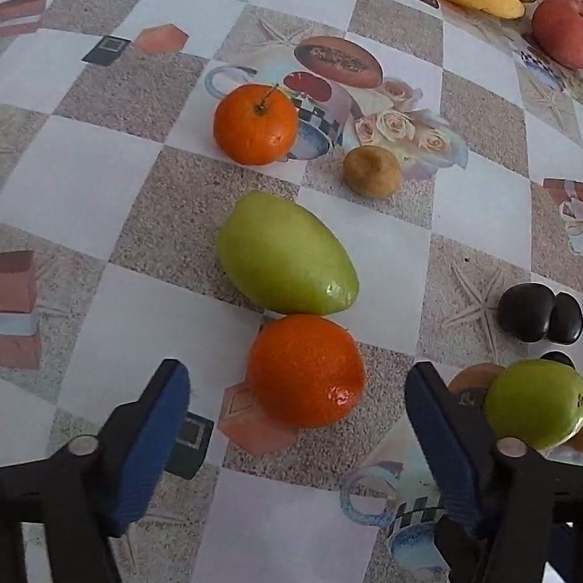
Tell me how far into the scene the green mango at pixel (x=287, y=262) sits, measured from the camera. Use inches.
That's 5.1 in.
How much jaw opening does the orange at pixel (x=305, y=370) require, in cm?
My estimate is 3.9 cm.
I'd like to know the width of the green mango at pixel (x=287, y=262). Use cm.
Looks like 3.6 cm.
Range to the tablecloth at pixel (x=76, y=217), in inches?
Around 6.0 in.
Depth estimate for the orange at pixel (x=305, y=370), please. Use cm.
Roughly 11.7 cm from the viewpoint.
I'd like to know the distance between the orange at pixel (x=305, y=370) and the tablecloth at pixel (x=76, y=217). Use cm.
My estimate is 11.4 cm.
